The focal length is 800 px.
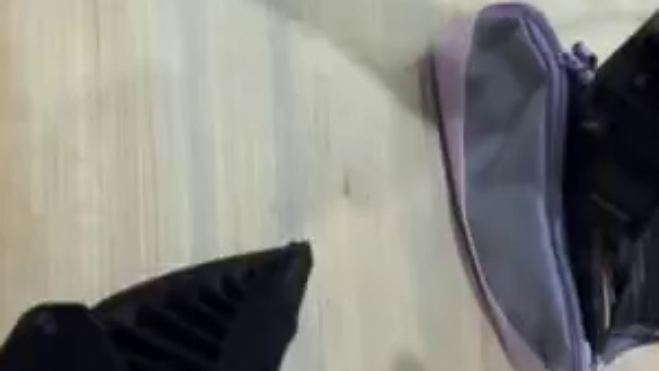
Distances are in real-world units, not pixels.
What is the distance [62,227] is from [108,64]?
0.09 m

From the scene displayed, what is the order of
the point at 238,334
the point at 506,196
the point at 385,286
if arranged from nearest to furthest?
the point at 238,334 < the point at 506,196 < the point at 385,286

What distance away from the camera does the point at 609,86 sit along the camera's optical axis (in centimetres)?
30.5

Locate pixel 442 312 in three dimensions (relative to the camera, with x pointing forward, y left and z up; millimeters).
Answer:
(471, -67, -75)

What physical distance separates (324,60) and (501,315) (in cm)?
18.2

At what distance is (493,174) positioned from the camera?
1.447 ft

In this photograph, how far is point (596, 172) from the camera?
0.32 metres

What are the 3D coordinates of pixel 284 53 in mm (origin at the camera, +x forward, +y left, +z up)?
(476, 24, 76)

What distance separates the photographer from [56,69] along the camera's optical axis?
45.1 centimetres

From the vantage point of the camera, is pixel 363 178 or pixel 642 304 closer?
pixel 642 304

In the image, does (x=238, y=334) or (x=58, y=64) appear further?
(x=58, y=64)

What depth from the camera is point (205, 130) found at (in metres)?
0.46

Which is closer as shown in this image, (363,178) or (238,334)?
(238,334)

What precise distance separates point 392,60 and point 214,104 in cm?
10.7

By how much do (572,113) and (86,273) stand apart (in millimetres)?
262

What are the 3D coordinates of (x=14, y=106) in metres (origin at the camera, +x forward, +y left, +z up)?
(0.445, 0.156, 0.040)

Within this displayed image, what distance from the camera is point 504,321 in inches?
18.03

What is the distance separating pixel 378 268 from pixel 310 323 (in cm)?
4.9

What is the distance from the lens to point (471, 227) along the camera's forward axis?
46.1 centimetres

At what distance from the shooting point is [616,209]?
32.5 cm

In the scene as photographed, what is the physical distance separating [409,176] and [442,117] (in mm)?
42

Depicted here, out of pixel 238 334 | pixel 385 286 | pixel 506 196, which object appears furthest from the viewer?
pixel 385 286

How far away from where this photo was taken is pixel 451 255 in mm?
477
